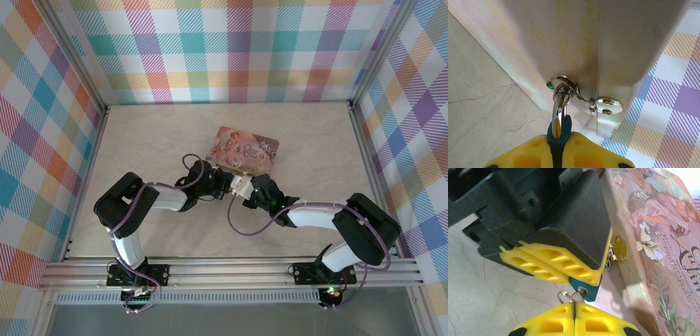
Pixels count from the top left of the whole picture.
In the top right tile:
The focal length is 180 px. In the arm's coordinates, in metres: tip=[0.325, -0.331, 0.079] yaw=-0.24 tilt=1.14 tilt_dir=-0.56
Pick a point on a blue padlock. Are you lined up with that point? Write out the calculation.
Blue padlock: at (560, 128)
Where the gripper would land if it went straight down: (475, 108)
Error right in the image ≈ 0.002 m
Error up in the image ≈ 0.015 m (measured in the arm's xy plane; from this camera angle, the point appears below the landing spot)
Image right, in the arm's axes = (cos(yaw), sin(yaw)) = (cos(-0.24), sin(-0.24)) = (0.971, -0.238)
Image up, in the arm's axes = (-sin(yaw), cos(yaw)) = (0.238, 0.971)
Move = error right · image right + error up · image up = 0.002 · (0.971, -0.238) + 0.015 · (0.238, 0.971) = (0.006, 0.014) m
New position = tip + move = (0.325, -0.331) + (0.006, 0.014) = (0.331, -0.317) m
Length of the move = √(0.006² + 0.014²) = 0.015 m
Lined up (within 0.02 m)? 0.015 < 0.02, so yes
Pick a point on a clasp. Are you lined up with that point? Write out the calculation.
Clasp: at (565, 81)
Where the gripper would land if it went straight down: (475, 108)
Error right in the image ≈ 0.014 m
Error up in the image ≈ 0.033 m
Image right, in the arm's axes = (cos(yaw), sin(yaw)) = (cos(-0.24), sin(-0.24)) = (0.971, -0.238)
Image up, in the arm's axes = (-sin(yaw), cos(yaw)) = (0.238, 0.971)
Move = error right · image right + error up · image up = 0.014 · (0.971, -0.238) + 0.033 · (0.238, 0.971) = (0.021, 0.029) m
New position = tip + move = (0.325, -0.331) + (0.021, 0.029) = (0.346, -0.302) m
Length of the move = √(0.021² + 0.029²) = 0.036 m
Lined up (within 0.02 m)? 0.036 ≥ 0.02, so no
